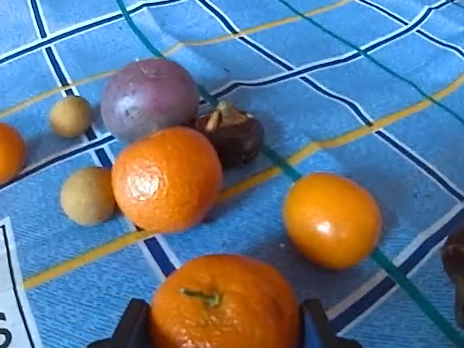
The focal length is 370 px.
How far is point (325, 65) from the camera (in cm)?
27.2
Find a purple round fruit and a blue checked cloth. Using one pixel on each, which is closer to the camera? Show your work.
Purple round fruit: pixel (148, 96), depth ~ 16.9 cm
Blue checked cloth: pixel (371, 78), depth ~ 26.1 cm
Depths: 16.9 < 26.1
Closer to the camera: purple round fruit
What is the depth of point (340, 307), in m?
0.138
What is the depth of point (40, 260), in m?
0.150
